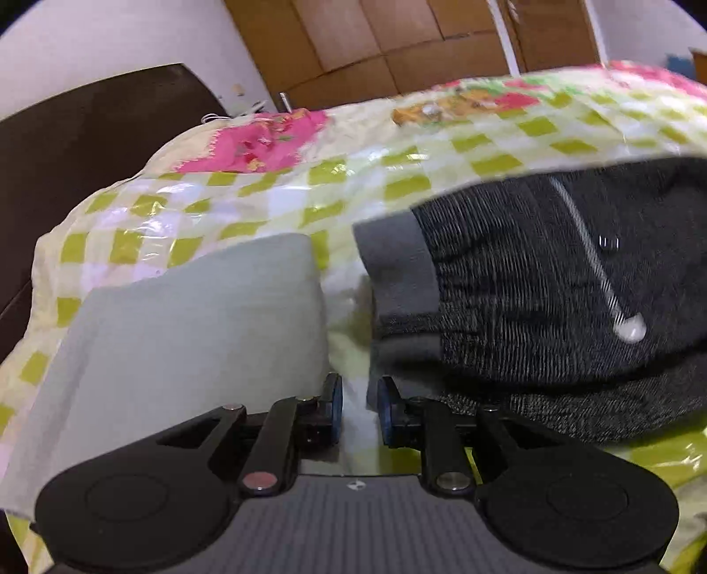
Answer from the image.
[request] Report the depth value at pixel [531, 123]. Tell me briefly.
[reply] About 39.7 cm from the camera.
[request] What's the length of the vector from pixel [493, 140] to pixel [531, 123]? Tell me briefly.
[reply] 9.3 cm
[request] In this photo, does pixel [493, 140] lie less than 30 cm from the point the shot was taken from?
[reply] no
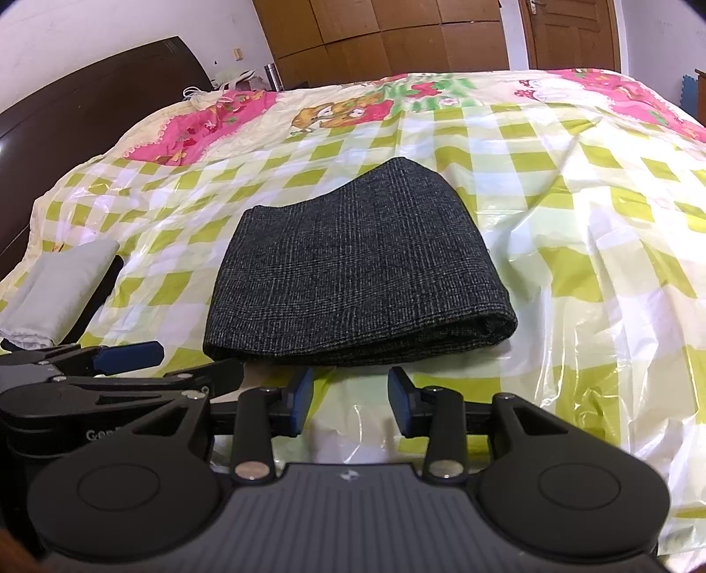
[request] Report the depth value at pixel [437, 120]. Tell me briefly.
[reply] About 50.6 cm from the camera.
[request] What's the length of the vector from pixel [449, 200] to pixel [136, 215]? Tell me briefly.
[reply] 65.9 cm
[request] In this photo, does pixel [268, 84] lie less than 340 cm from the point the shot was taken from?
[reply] yes
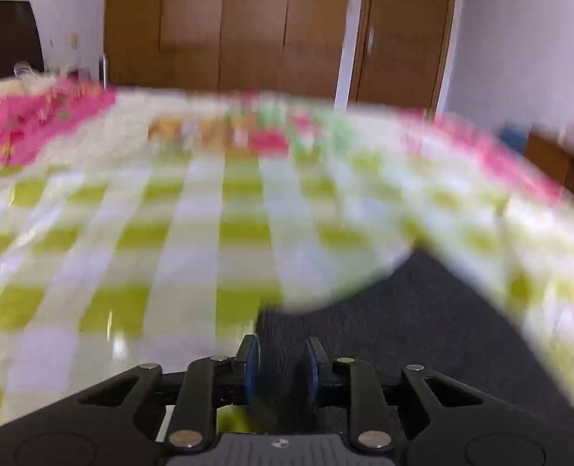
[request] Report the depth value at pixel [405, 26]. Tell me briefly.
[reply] About 224.9 cm from the camera.
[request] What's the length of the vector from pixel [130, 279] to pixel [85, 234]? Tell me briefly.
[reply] 11.1 cm
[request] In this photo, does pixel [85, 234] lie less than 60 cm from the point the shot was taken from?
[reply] yes
